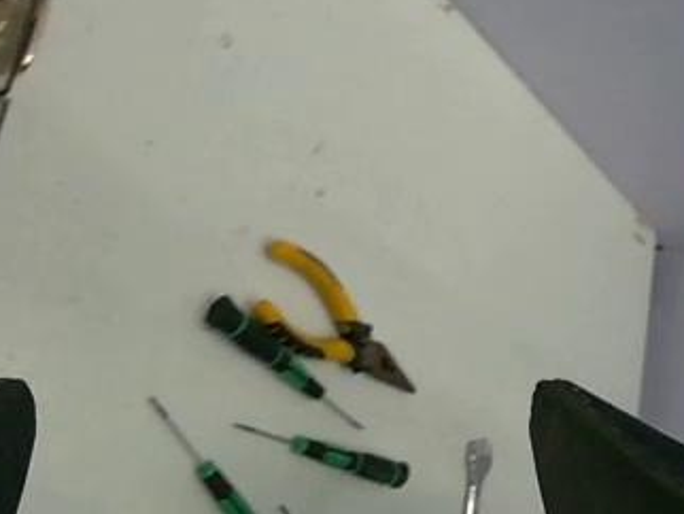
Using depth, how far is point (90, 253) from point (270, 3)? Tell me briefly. Point (270, 3) lies at a distance from point (90, 253) of about 0.197 meters.
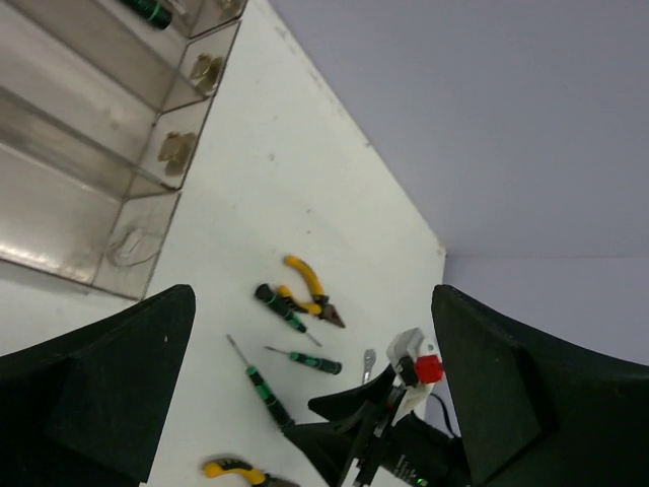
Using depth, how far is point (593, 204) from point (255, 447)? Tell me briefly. Point (255, 447) lies at a distance from point (593, 204) of about 0.664 meters.
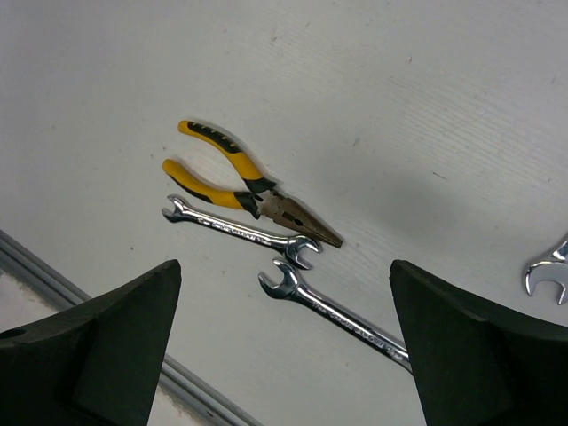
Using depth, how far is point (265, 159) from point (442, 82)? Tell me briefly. Point (442, 82) lies at a distance from point (265, 159) of about 0.138 meters.
